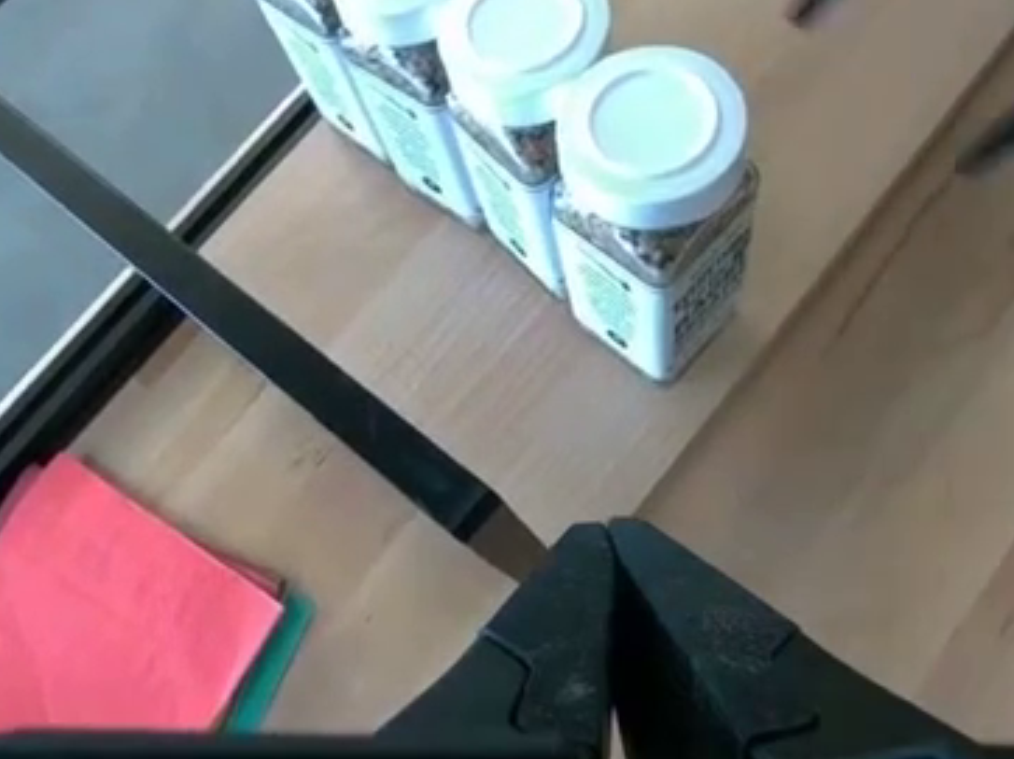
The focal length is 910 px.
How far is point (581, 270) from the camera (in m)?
0.260
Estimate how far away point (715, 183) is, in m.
0.205
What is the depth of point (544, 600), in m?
0.081
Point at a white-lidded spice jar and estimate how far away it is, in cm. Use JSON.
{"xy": [659, 183], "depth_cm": 20.5}
